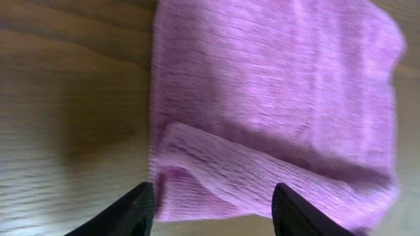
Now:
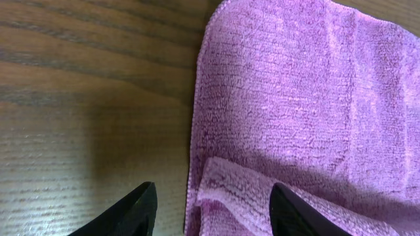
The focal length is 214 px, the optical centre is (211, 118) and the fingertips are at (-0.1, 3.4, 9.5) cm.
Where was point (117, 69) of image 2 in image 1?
[67, 30]
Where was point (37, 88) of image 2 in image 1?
out of view
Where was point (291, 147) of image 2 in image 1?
[256, 114]
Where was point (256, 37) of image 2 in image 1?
[218, 0]
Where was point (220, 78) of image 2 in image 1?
[180, 42]
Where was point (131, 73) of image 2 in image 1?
[82, 34]
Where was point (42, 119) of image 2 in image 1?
out of view
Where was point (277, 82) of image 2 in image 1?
[242, 48]
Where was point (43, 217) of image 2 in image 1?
out of view
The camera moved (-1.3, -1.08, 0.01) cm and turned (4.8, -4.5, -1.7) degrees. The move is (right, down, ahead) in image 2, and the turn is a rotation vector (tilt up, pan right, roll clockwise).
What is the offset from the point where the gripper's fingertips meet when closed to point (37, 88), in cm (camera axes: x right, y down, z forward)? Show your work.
Match in image 1: out of view, so can't triangulate
Depth by eye: about 10.2 cm
Right of the camera: about -8.5 cm
Down from the camera: about -1.5 cm
Offset = (right, down, depth) - fingertips = (-8.5, -1.5, 10.2) - (-0.1, 3.4, 9.5) = (-8.4, -4.9, 0.7) cm
Would the fingertips close on that exact spot? no
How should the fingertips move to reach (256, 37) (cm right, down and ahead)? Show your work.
Match in image 1: (218, 0)
Lens distortion: small
Without the rotation = (218, 0) rotated by (-4.8, 4.5, 1.7) degrees = (237, 22)
Shift in x = 237 - 256 = -19 px
Pixels from centre = 237 - 211 = 26 px
Depth = (focal length * move right - pixels from centre * move ahead) / shift = (214 * (-1.3) - 26 * 0.01) / (-19) = (-278.2 - 0.26) / (-19) = -278.46 / (-19) = 14.7 cm
Right of the camera = (x - centre x) * depth / focal length = (256 - 211) * 14.7 / 214 = 3.1 cm
Down from the camera = (y - centre y) * depth / focal length = (37 - 118) * 14.7 / 214 = -5.6 cm
Offset = (right, down, depth) - fingertips = (3.1, -5.6, 14.7) - (-0.1, 3.4, 9.5) = (3.2, -9.0, 5.2) cm
Would the fingertips close on that exact spot? no
